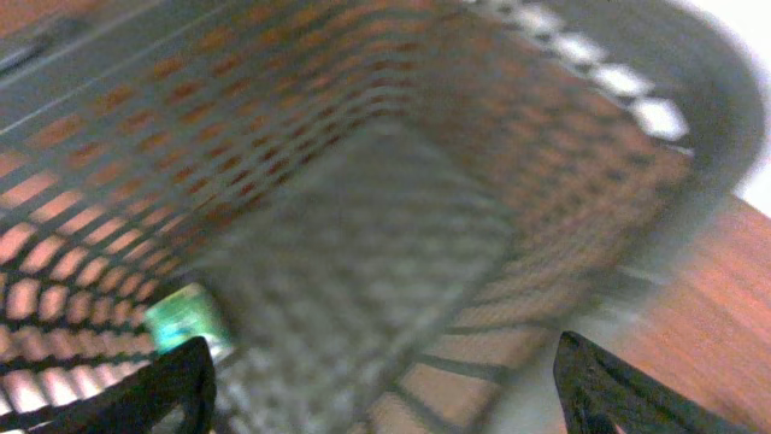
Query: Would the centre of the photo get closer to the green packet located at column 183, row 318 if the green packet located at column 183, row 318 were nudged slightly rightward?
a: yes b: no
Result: a
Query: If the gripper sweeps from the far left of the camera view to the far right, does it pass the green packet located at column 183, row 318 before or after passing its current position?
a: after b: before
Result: b
